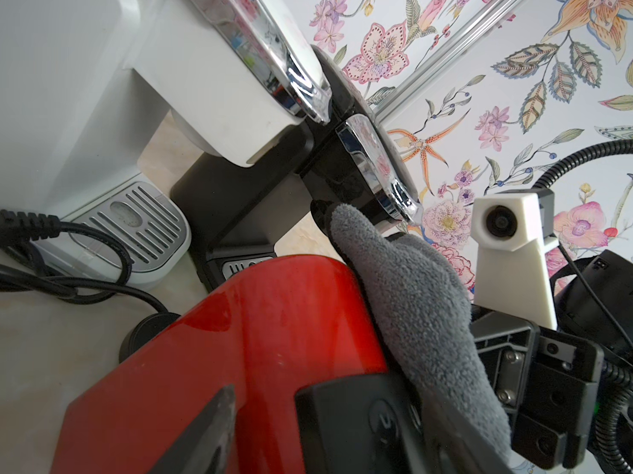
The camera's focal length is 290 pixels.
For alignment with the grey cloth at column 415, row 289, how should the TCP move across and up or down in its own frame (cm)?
It's 3.3 centimeters right and 2.2 centimeters up.
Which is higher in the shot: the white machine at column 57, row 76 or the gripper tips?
The white machine at column 57, row 76 is higher in the shot.
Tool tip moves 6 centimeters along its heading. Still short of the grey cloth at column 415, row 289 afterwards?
No.
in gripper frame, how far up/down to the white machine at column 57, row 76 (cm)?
It's 9.3 centimeters up.
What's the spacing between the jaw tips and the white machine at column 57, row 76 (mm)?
Around 211 millimeters, I'd say.
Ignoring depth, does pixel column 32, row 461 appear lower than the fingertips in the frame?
Yes.
